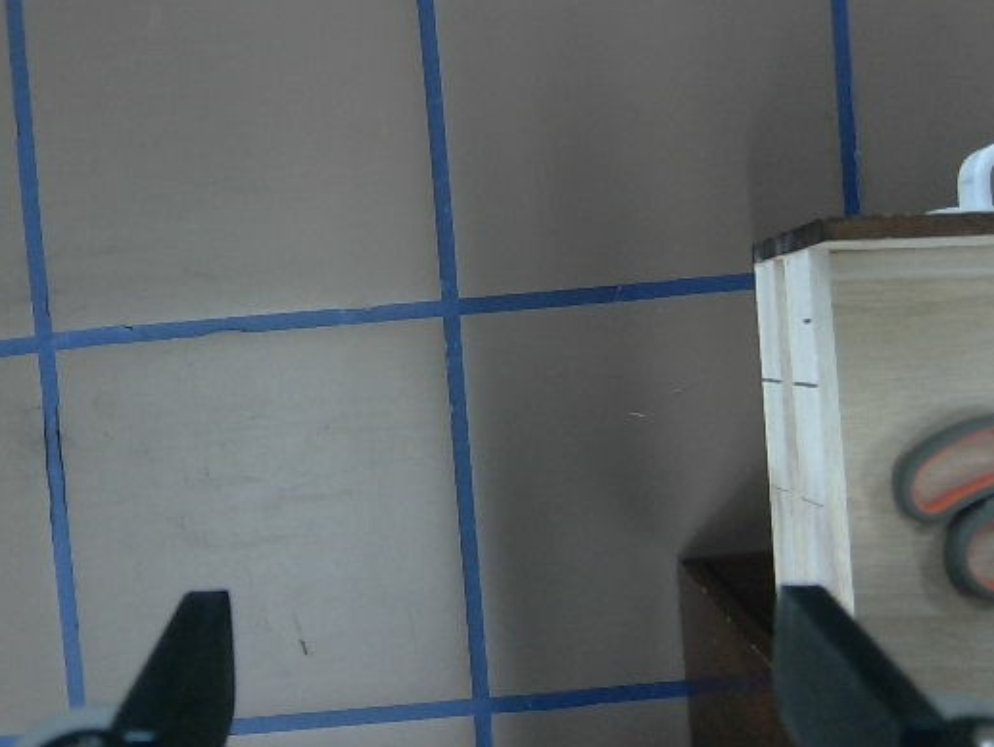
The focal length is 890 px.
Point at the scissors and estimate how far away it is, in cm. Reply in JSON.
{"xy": [971, 477], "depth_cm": 40.3}
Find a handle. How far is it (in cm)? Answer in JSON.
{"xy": [975, 198], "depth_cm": 38.0}
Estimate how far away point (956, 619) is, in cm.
40.2
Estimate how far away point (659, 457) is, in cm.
52.8
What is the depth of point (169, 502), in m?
0.528
